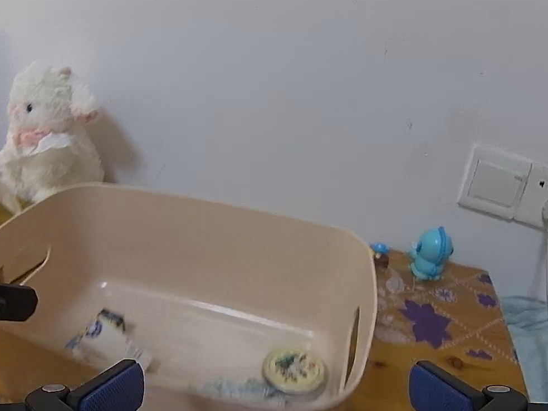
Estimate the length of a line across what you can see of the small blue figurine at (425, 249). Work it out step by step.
Real size ~ 4.7 cm
Endpoints: (414, 244), (447, 260)
Apparent size = sqrt((447 - 414)**2 + (260 - 244)**2) = 37 px
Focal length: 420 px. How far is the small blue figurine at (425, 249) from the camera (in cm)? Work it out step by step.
Distance from the camera = focal length * real size / apparent size = 420 * 4.7 / 37 = 53.4 cm
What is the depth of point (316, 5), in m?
0.426
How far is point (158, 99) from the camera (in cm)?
52.3
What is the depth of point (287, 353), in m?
0.352
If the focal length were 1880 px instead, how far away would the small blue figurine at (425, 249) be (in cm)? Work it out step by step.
Distance from the camera = focal length * real size / apparent size = 1880 * 4.7 / 37 = 238.8 cm
